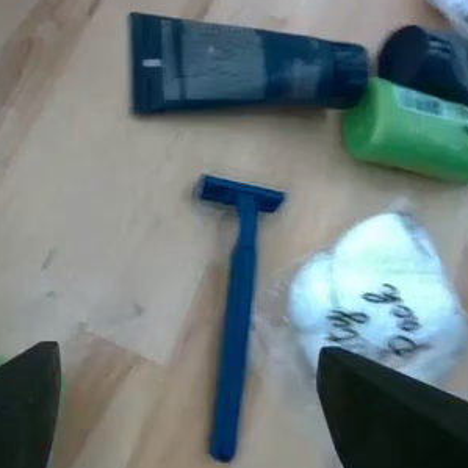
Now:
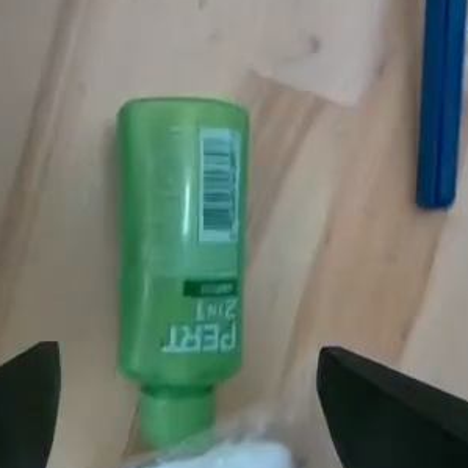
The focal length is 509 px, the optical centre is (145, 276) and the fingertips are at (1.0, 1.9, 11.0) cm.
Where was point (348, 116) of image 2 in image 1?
[158, 371]
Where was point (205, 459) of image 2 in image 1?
out of view
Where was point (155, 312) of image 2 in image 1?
out of view
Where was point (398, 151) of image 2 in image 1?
[196, 403]
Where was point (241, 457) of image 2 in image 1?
out of view
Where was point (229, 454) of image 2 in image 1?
out of view
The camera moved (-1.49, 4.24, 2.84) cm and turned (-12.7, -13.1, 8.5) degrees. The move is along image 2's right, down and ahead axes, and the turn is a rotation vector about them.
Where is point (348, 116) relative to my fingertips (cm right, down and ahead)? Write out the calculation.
In image 1: (158, 371)
Lens distortion: small
With the camera's turn undone = (158, 371) rotated by (12.7, 13.1, -8.5) degrees = (282, 246)
Shift in y = 246 - 116 = 130 px
Pixels from centre = 246 - 276 = -30 px
Depth = (focal length * move down - pixels from centre * move ahead) / shift = (509 * 4.24 - (-30) * 2.84) / 130 = (2158.16 - (-85.2)) / 130 = 2243.36 / 130 = 17.3 cm
Right of the camera = (x - centre x) * depth / focal length = (348 - 145) * 17.3 / 509 = 6.9 cm
Down from the camera = (y - centre y) * depth / focal length = (116 - 276) * 17.3 / 509 = -5.4 cm
Offset = (right, down, depth) - fingertips = (6.9, -5.4, 17.3) - (1.0, 1.9, 11.0) = (5.9, -7.3, 6.3) cm
Would closing now pinch that exact spot? no
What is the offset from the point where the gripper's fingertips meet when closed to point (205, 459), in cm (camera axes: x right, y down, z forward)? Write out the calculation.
In image 1: out of view, so can't triangulate
Depth by eye: about 14.8 cm
Right of the camera = (x - centre x) * depth / focal length = (205 - 145) * 14.8 / 509 = 1.7 cm
Down from the camera = (y - centre y) * depth / focal length = (459 - 276) * 14.8 / 509 = 5.3 cm
Offset = (right, down, depth) - fingertips = (1.7, 5.3, 14.8) - (1.0, 1.9, 11.0) = (0.7, 3.4, 3.8) cm
Would closing now pinch that exact spot? no
